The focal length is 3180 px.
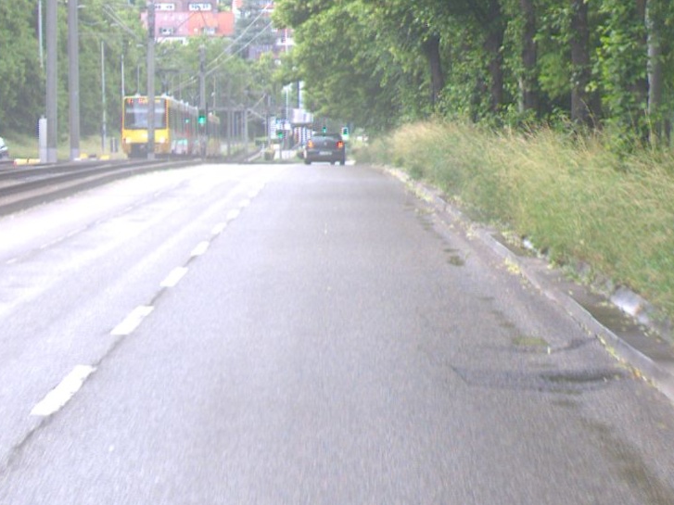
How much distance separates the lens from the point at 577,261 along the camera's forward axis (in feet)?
93.3

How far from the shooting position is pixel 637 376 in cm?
1914

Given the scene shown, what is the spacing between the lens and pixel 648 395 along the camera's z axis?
1776cm

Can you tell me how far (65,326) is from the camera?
22333 millimetres

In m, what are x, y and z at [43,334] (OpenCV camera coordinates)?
(-1.97, 0.55, 21.29)

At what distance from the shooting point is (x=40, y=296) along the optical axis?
1017 inches

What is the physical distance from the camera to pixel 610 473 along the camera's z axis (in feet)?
45.3

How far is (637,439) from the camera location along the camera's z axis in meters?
15.5

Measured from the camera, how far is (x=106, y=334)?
70.0 feet

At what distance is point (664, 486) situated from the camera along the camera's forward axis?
1346cm
